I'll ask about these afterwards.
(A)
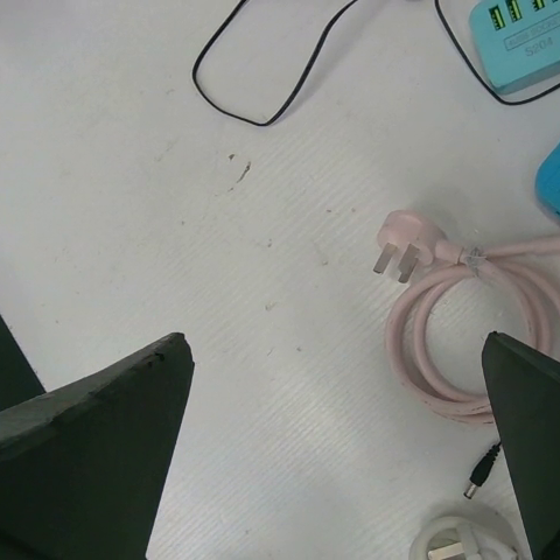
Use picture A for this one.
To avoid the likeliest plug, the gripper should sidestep left.
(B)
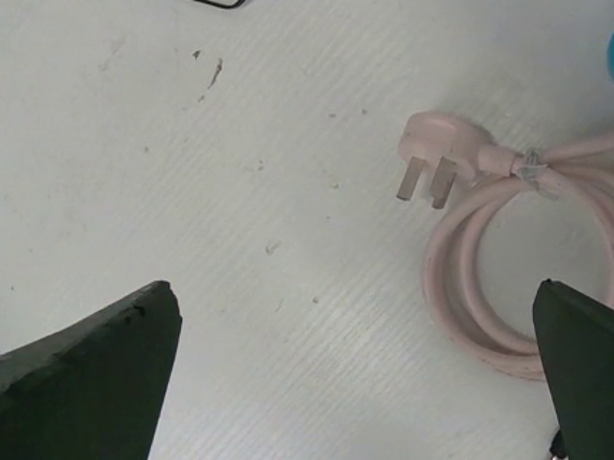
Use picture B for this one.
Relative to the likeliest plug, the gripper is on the left.
